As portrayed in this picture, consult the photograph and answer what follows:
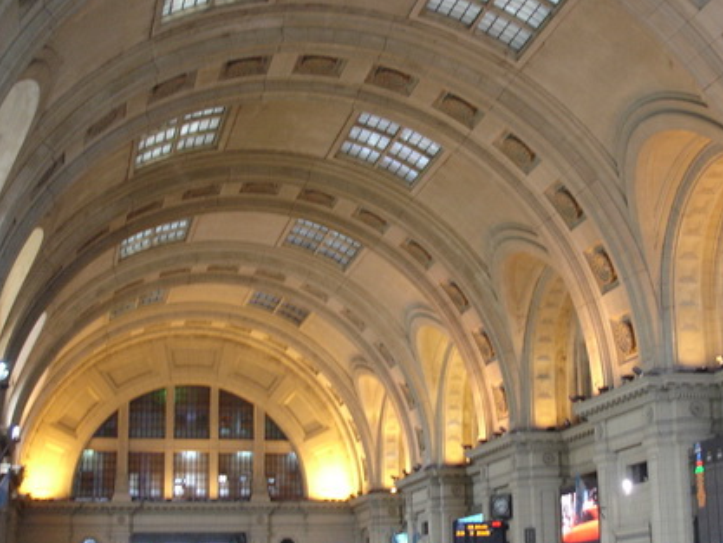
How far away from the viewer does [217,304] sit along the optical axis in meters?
58.0

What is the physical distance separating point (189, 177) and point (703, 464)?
16828 millimetres

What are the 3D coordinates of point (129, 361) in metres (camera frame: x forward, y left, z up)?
(63.46, 10.63, -4.13)

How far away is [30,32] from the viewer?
21399 millimetres

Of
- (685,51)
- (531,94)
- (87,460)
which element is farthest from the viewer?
(87,460)

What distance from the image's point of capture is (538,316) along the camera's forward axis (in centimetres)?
4076

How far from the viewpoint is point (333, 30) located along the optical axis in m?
31.5

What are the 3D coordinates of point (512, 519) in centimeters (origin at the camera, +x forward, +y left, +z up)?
(4195, -466, -766)

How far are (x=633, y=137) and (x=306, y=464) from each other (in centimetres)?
3786

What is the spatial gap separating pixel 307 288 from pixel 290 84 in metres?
18.4

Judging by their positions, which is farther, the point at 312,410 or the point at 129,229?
the point at 312,410

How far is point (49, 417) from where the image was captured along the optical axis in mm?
62043

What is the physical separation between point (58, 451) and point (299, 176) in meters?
27.2

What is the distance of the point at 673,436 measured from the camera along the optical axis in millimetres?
32562

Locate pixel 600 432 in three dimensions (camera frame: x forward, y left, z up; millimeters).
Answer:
(36158, -6398, -4320)

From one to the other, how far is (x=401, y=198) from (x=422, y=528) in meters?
16.1

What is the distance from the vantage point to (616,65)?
3016cm

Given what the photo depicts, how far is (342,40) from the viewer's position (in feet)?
104

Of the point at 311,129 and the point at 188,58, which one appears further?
the point at 311,129

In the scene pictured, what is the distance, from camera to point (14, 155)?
87.4 feet

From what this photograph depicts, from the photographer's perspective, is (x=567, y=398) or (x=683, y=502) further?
(x=567, y=398)

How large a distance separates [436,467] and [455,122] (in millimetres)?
17623

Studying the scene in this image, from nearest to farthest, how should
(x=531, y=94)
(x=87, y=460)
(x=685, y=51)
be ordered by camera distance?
1. (x=685, y=51)
2. (x=531, y=94)
3. (x=87, y=460)
